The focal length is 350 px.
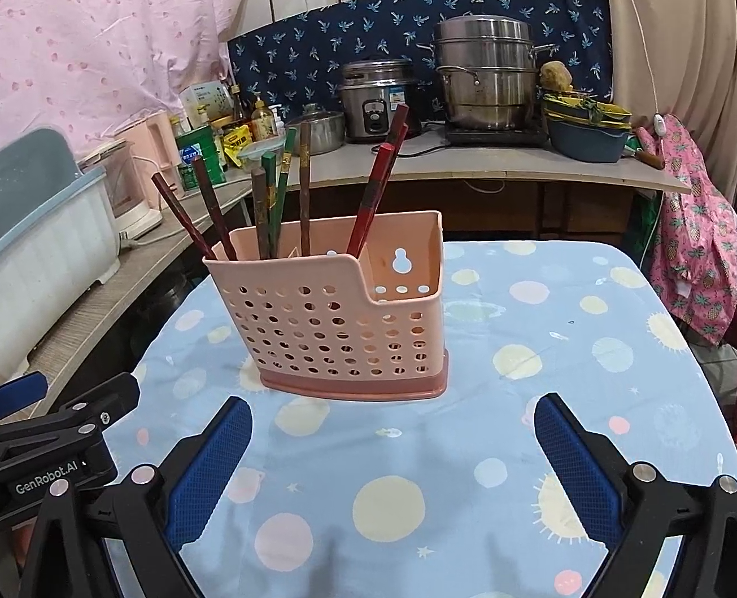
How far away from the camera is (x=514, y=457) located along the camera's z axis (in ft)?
0.751

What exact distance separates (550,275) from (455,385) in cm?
21.1

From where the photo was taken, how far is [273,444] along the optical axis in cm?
27.8

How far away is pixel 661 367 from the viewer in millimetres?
249

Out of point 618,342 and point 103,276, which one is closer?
point 618,342

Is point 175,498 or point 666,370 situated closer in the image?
point 175,498

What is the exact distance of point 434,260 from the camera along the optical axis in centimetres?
26.7

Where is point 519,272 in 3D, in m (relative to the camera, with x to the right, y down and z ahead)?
(0.192, -0.035, 0.415)

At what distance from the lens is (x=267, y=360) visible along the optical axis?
1.028 ft

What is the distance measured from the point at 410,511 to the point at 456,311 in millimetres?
224

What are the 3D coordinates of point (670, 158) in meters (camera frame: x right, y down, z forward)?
(0.851, -0.412, 0.656)

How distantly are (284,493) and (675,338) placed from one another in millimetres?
415

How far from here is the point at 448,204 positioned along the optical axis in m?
0.824

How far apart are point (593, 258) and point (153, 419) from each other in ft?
1.941

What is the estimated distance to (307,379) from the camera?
0.312 metres

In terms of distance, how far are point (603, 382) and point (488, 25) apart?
842 mm

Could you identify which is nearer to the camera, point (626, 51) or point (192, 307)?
point (192, 307)

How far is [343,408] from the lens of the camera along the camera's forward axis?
296mm

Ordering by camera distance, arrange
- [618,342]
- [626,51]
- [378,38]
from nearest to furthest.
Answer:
[618,342], [626,51], [378,38]

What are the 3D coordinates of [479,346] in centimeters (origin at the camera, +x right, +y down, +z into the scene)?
(10.8, 4.7, 32.9)

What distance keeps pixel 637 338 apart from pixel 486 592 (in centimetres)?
28.6

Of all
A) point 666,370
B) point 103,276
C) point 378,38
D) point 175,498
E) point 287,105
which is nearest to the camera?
point 175,498

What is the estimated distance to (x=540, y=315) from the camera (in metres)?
0.346
